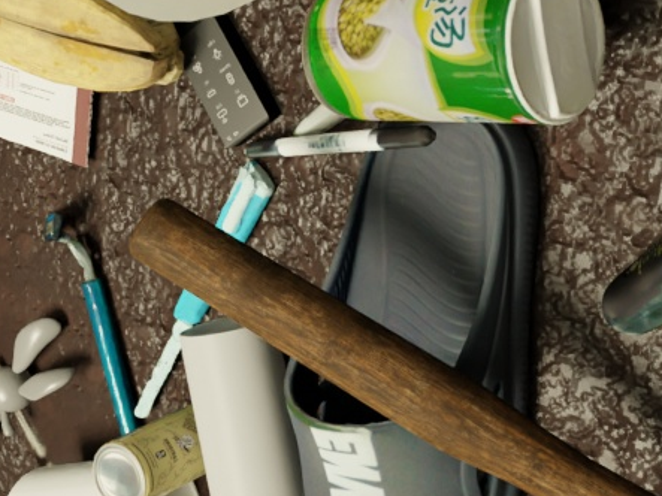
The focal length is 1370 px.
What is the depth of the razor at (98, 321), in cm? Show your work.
Opposite edges: (56, 211), (138, 426)
Real size parallel to the image plane ≈ 13.5 cm
Size in the image = sqrt((138 - 56)^2 + (426 - 211)^2) = 230 px
Depth = focal length * real size / size in the image = 1370 * 13.5 / 230 = 80.4 cm
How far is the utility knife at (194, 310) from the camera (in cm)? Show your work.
Opposite edges: (263, 166), (144, 419)
Real size parallel to the image plane ≈ 15.5 cm
Size in the image = sqrt((263 - 144)^2 + (419 - 166)^2) = 280 px
Depth = focal length * real size / size in the image = 1370 * 15.5 / 280 = 75.8 cm
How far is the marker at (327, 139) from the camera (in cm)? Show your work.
Opposite edges: (244, 151), (434, 132)
Real size parallel to the image plane ≈ 9.3 cm
Size in the image = sqrt((434 - 244)^2 + (151 - 132)^2) = 191 px
Depth = focal length * real size / size in the image = 1370 * 9.3 / 191 = 66.7 cm
